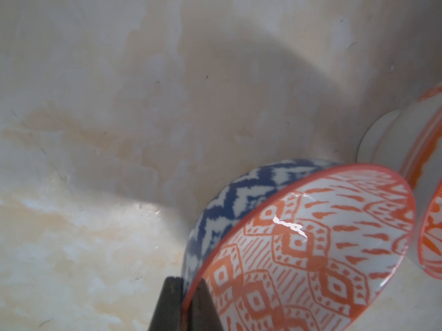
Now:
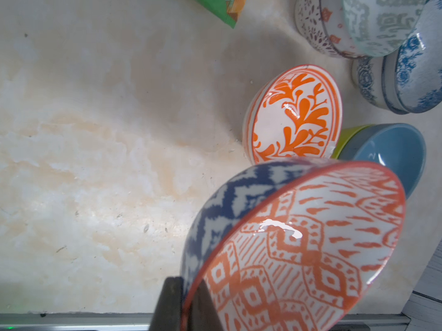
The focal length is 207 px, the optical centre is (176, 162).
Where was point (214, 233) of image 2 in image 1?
on the gripper
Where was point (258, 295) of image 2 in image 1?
moved
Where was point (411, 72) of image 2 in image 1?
out of view
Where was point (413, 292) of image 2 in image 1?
out of view
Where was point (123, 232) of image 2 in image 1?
[142, 299]
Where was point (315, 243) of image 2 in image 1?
moved
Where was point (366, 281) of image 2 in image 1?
moved
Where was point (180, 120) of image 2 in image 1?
[256, 133]
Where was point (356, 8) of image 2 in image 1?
out of view
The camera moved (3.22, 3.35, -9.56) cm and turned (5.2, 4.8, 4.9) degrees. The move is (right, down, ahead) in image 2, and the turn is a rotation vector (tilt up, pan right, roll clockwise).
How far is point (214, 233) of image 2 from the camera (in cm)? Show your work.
Match in image 1: it moves with the camera, so can't triangulate
Depth ≈ 7.3 cm
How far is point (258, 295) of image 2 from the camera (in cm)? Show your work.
Match in image 1: it moved, so can't triangulate
Depth ≈ 13.0 cm
